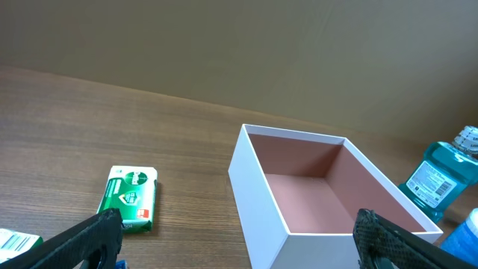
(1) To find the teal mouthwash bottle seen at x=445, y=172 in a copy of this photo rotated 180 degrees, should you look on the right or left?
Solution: left
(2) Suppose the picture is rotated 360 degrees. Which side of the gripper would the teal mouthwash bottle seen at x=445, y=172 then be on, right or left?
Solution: right
